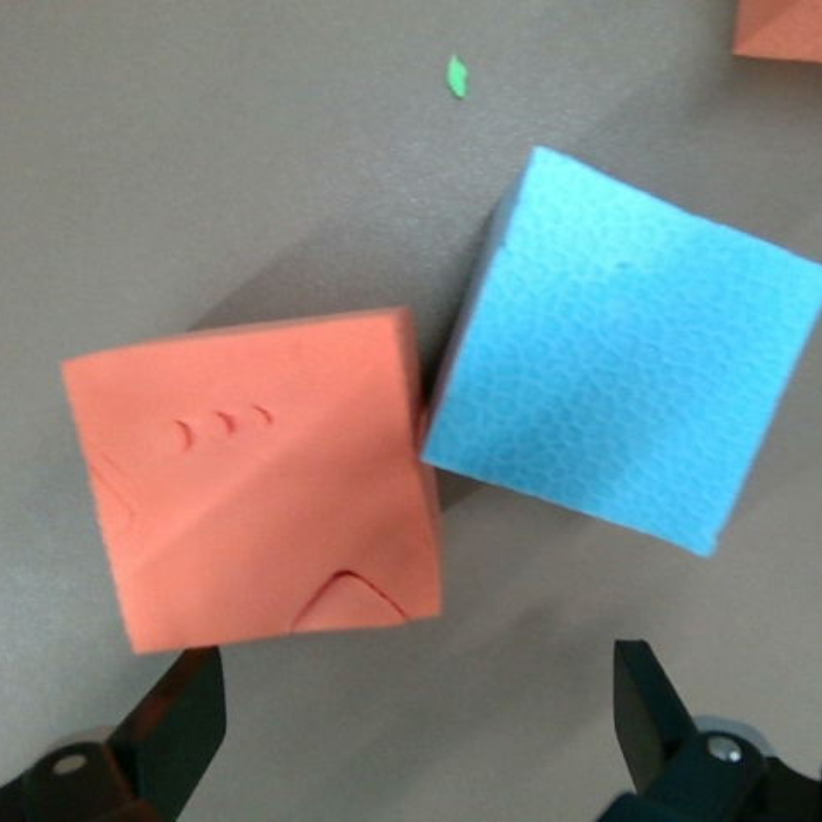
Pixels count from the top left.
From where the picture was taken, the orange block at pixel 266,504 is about 13 cm away.
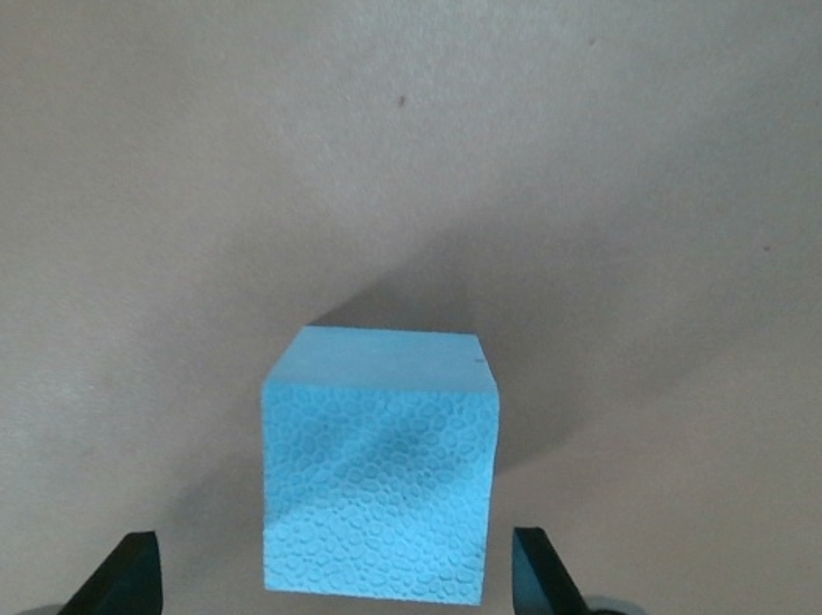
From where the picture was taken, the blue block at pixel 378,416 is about 14 cm away.
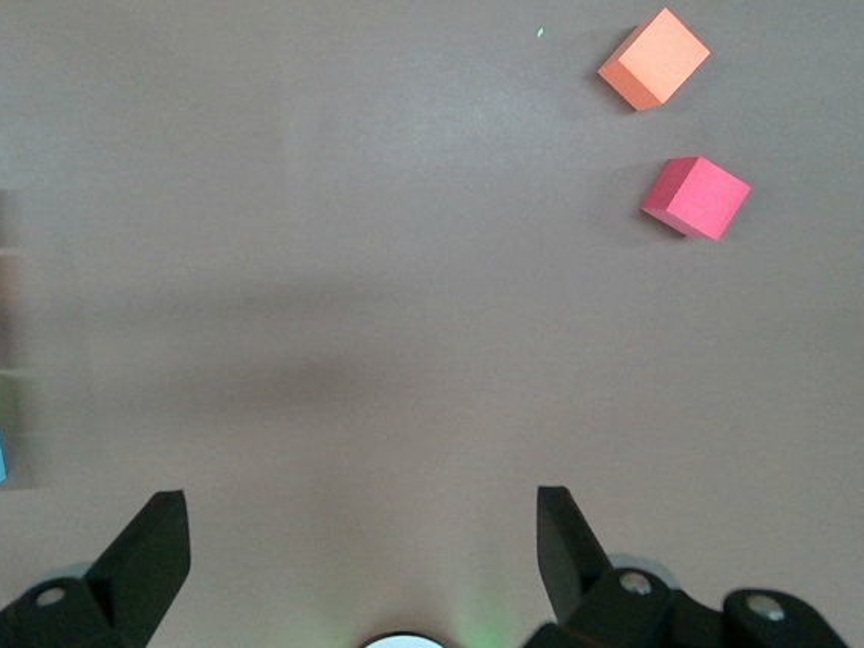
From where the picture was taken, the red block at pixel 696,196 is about 57 cm away.
